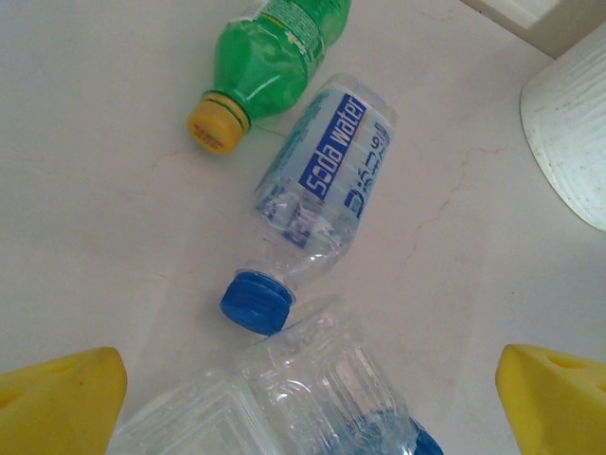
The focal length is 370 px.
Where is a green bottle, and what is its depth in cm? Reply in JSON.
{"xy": [270, 49], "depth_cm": 20.5}
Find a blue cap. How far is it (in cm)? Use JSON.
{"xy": [258, 302], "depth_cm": 16.6}
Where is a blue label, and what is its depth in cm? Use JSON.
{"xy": [329, 155], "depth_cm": 19.5}
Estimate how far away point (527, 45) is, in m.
0.520
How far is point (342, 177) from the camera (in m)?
0.194
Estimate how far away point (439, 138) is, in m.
0.344
